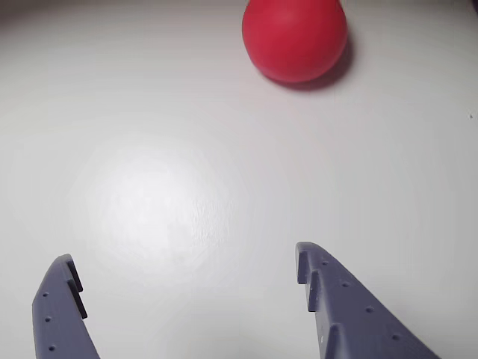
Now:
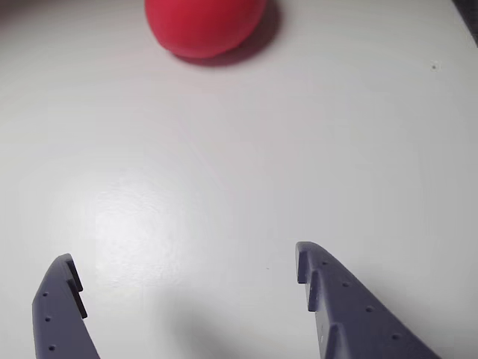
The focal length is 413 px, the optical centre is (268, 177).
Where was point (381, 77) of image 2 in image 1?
[431, 120]
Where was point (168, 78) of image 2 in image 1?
[252, 93]
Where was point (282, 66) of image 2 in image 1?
[352, 99]
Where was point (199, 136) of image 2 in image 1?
[278, 152]
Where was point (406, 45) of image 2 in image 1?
[456, 94]
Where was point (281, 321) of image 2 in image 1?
hidden
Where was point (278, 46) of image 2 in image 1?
[350, 80]
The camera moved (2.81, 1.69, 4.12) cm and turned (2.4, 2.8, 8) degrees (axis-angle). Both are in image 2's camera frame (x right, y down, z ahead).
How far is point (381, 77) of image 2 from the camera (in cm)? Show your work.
Same point in image 1: (431, 120)
Lens distortion: too large to triangulate
Estimated depth ≈ 23.2 cm
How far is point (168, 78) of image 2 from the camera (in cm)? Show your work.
Same point in image 1: (252, 93)
Lens distortion: too large to triangulate
Estimated depth ≈ 22.9 cm
